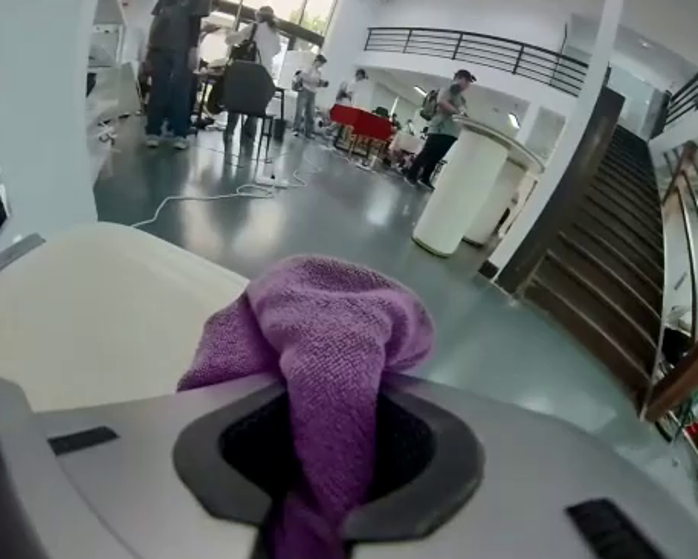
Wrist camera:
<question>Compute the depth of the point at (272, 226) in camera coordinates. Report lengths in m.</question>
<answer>About 1.026 meters from the camera.</answer>
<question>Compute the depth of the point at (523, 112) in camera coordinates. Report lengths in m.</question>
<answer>About 3.644 meters from the camera.</answer>
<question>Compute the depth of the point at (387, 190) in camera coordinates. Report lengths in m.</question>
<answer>About 2.312 meters from the camera.</answer>
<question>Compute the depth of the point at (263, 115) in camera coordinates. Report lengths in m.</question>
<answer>About 1.561 meters from the camera.</answer>
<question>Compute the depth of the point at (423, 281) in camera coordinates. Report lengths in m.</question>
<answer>About 1.060 meters from the camera.</answer>
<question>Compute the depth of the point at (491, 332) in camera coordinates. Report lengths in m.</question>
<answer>About 0.912 meters from the camera.</answer>
